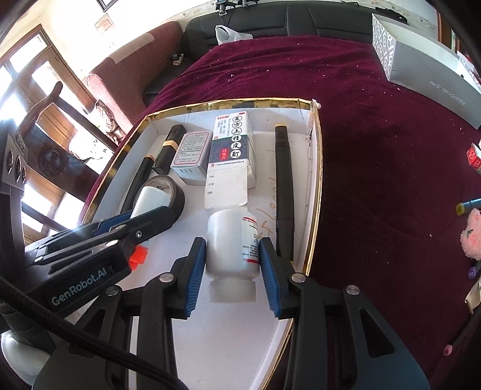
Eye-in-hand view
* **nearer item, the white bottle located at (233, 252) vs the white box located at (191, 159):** The white bottle
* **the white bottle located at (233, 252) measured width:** 32 mm
